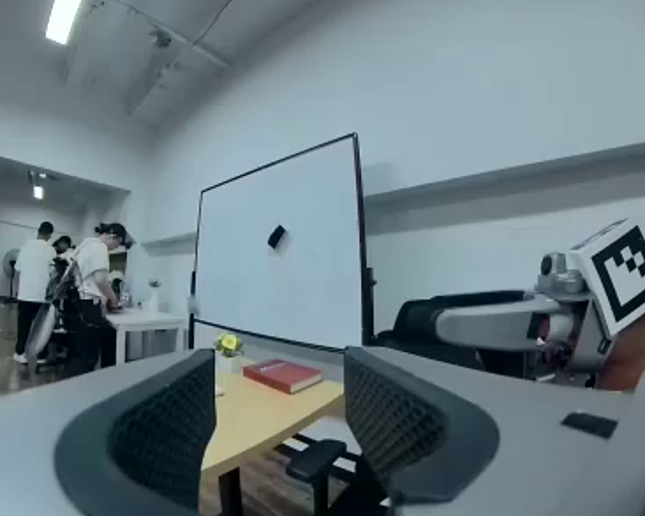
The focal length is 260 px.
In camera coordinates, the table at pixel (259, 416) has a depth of 67 centimeters.
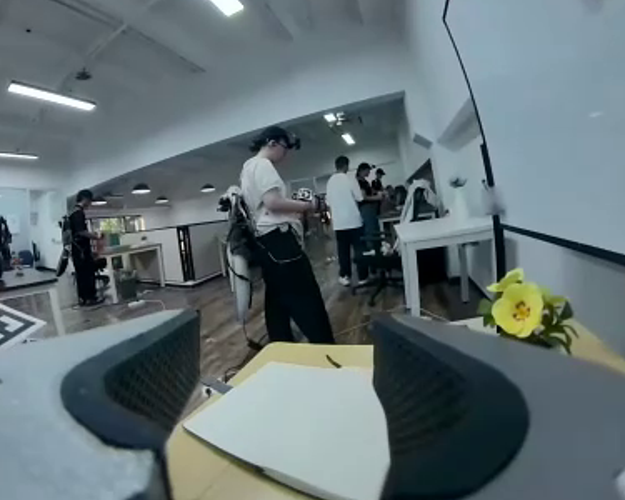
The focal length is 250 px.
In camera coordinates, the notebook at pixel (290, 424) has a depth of 31 centimeters.
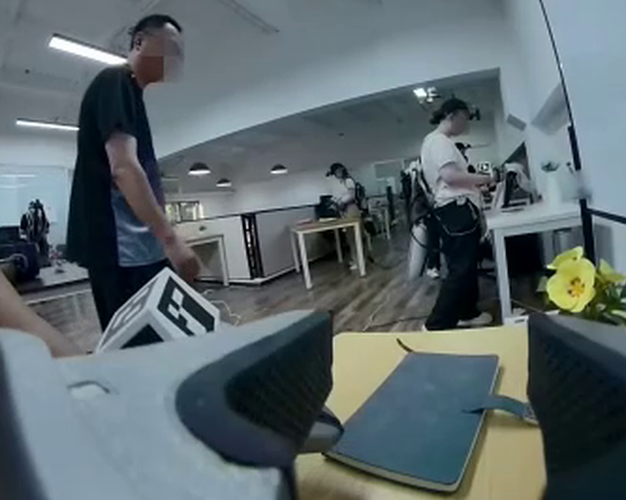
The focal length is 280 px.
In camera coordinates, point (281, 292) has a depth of 382 centimeters.
